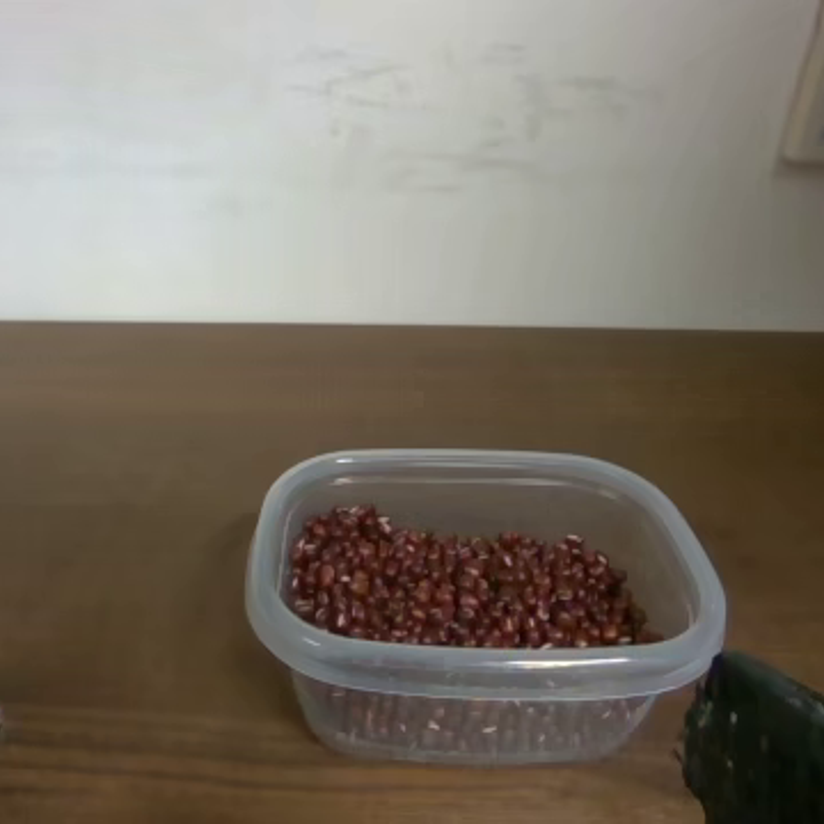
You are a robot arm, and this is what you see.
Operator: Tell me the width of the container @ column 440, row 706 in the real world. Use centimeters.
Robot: 15.6 cm
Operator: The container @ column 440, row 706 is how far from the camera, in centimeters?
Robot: 24.0 cm
